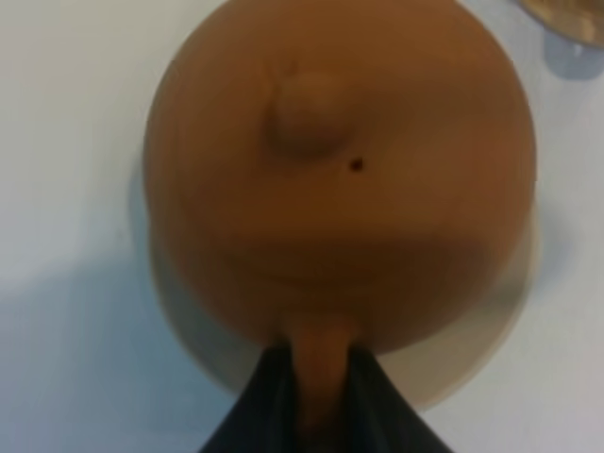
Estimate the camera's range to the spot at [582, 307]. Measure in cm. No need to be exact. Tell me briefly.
15 centimetres, roughly.
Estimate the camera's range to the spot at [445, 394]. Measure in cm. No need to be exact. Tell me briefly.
15 centimetres, roughly.
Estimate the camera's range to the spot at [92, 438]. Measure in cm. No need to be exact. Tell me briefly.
16 centimetres, roughly.
